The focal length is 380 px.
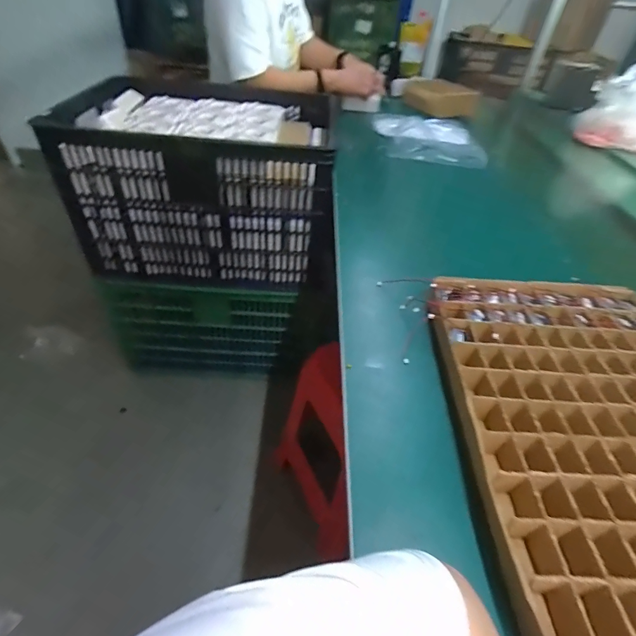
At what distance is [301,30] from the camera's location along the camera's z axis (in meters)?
1.23

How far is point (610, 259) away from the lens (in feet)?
2.61

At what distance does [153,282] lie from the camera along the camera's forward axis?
1.08 meters

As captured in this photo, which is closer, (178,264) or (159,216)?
(159,216)

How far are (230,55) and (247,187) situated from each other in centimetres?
48.1

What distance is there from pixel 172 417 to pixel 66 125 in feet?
2.93

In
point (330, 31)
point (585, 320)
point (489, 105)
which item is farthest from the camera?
point (330, 31)

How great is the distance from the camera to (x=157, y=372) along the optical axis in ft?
4.32

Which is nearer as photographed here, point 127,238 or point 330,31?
point 127,238

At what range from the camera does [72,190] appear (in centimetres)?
84.5

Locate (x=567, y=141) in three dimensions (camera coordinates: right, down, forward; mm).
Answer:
(789, -558, 1206)

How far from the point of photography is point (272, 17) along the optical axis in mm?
1023

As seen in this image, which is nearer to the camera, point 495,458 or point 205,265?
point 495,458

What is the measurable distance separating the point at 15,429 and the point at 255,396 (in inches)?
37.18

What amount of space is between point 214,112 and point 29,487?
1106 millimetres

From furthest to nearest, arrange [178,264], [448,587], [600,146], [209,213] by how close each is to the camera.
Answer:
[600,146], [178,264], [209,213], [448,587]

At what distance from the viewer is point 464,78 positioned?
232.0 cm

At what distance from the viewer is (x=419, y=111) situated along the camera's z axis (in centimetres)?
131.2

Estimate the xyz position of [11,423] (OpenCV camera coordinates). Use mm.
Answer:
(-1127, 388, 1402)

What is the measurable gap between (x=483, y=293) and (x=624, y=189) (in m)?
0.82

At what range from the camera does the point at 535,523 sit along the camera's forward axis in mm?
310

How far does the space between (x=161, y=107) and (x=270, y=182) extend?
1.262ft

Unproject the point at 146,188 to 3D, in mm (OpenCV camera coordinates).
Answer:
(-379, -287, 843)
